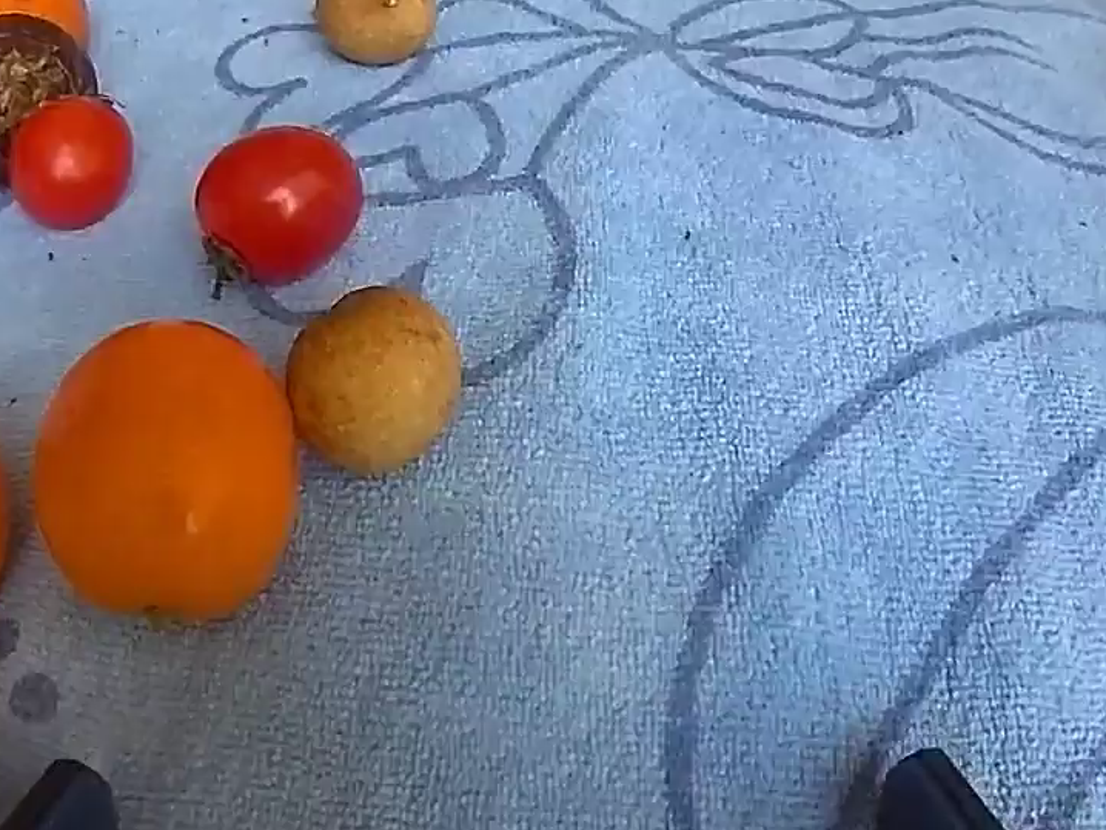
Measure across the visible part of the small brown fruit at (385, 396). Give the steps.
Actual size ≈ 2.4 cm
Opposite edges: (325, 313), (424, 451)
Size in pixels = √((424 - 325)² + (451 - 313)²) = 170 px
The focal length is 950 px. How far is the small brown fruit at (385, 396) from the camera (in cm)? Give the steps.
Depth = focal length · actual size / size in pixels = 950 · 2.4 / 170 = 13.4 cm
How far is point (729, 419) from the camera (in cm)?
14.2
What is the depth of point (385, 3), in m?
0.188
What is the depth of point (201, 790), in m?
0.114
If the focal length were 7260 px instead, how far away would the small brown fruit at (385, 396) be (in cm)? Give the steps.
Depth = focal length · actual size / size in pixels = 7260 · 2.4 / 170 = 102.5 cm
